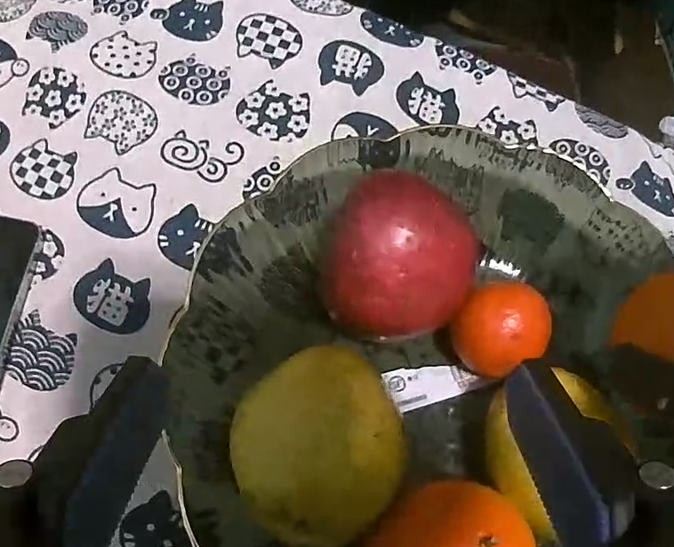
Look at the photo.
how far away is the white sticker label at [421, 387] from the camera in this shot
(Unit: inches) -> The depth is 9.8 inches.
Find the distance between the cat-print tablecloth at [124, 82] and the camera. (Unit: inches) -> Its depth is about 11.2 inches.
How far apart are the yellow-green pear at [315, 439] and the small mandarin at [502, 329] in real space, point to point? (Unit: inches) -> I'd say 3.8 inches.
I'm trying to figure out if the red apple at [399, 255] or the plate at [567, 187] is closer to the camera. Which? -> The red apple is nearer.
